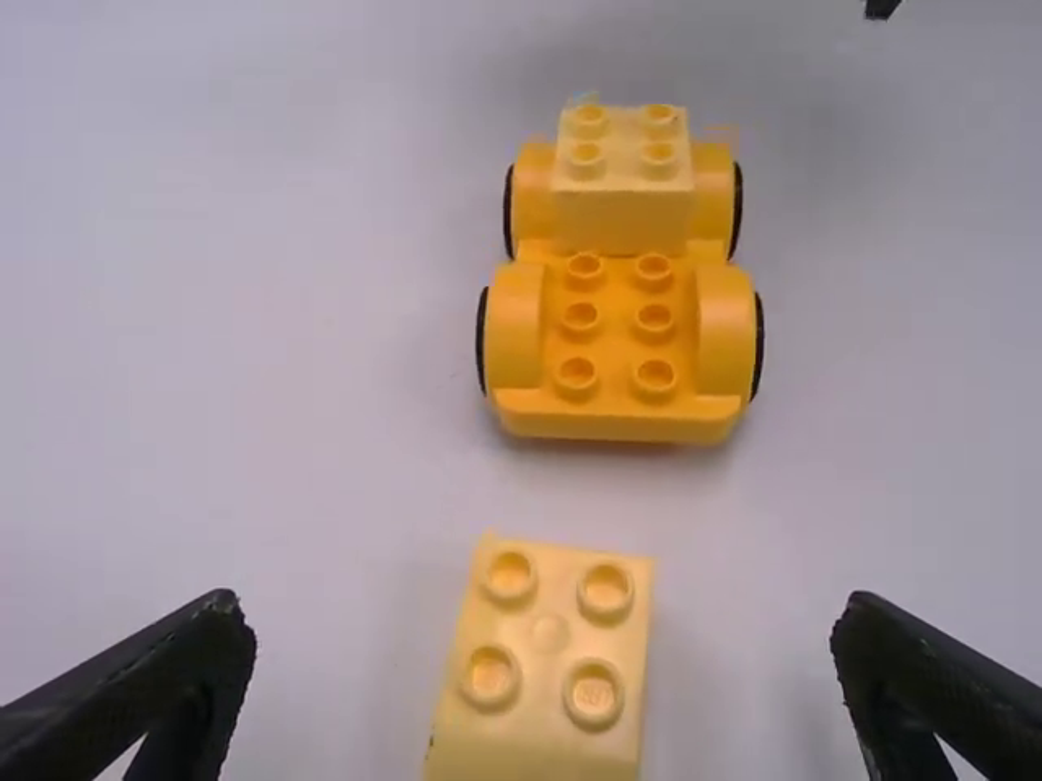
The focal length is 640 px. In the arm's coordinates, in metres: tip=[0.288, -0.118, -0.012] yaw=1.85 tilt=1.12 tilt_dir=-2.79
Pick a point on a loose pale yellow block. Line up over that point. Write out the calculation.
Loose pale yellow block: at (546, 667)
Where the gripper would land: (547, 649)
Error right in the image ≈ 0.000 m
Error up in the image ≈ -0.002 m
Image right, in the arm's axes = (cos(yaw), sin(yaw)) = (cos(1.85), sin(1.85)) = (-0.276, 0.961)
Image up, in the arm's axes = (-sin(yaw), cos(yaw)) = (-0.961, -0.276)
Move = error right · image right + error up · image up = 0.000 · (-0.276, 0.961) + (-0.002) · (-0.961, -0.276) = (0.002, 0.001) m
New position = tip + move = (0.288, -0.118) + (0.002, 0.001) = (0.290, -0.117) m
Length of the move = √(0.002² + 0.001²) = 0.002 m
Already lined up (within 0.02 m)? 0.002 < 0.02, so yes
